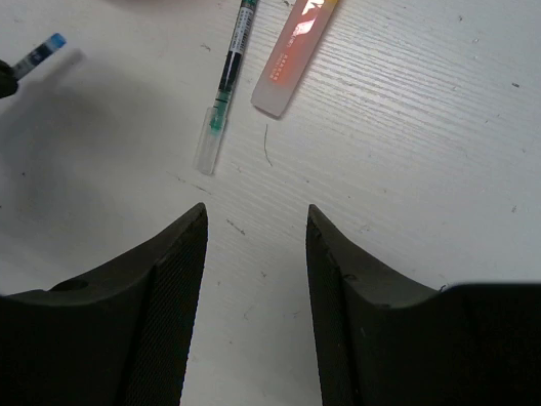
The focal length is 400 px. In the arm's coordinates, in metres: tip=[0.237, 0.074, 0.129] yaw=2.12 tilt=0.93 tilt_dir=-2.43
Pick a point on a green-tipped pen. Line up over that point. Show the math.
Green-tipped pen: at (231, 71)
Going straight down, the gripper lands at: (302, 197)
Offset right in the image ~ -0.047 m
Offset up in the image ~ 0.084 m
Image right, in the arm's axes = (cos(yaw), sin(yaw)) = (cos(2.12), sin(2.12)) = (-0.522, 0.853)
Image up, in the arm's axes = (-sin(yaw), cos(yaw)) = (-0.853, -0.522)
Move = offset right * image right + offset up * image up = -0.047 * (-0.522, 0.853) + 0.084 * (-0.853, -0.522) = (-0.047, -0.084) m
New position = tip + move = (0.237, 0.074) + (-0.047, -0.084) = (0.190, -0.010) m
Distance to move = sqrt((-0.047)**2 + (-0.084)**2) = 0.096 m
Lined up to begin with (within 0.02 m)? 0.096 >= 0.02, so no
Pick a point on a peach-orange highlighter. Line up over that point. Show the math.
Peach-orange highlighter: at (306, 25)
Going straight down, the gripper lands at: (302, 197)
Offset right in the image ~ 0.004 m
Offset up in the image ~ 0.109 m
Image right, in the arm's axes = (cos(yaw), sin(yaw)) = (cos(2.12), sin(2.12)) = (-0.522, 0.853)
Image up, in the arm's axes = (-sin(yaw), cos(yaw)) = (-0.853, -0.522)
Move = offset right * image right + offset up * image up = 0.004 * (-0.522, 0.853) + 0.109 * (-0.853, -0.522) = (-0.095, -0.053) m
New position = tip + move = (0.237, 0.074) + (-0.095, -0.053) = (0.142, 0.021) m
Distance to move = sqrt((-0.095)**2 + (-0.053)**2) = 0.109 m
Lined up to begin with (within 0.02 m)? 0.109 >= 0.02, so no
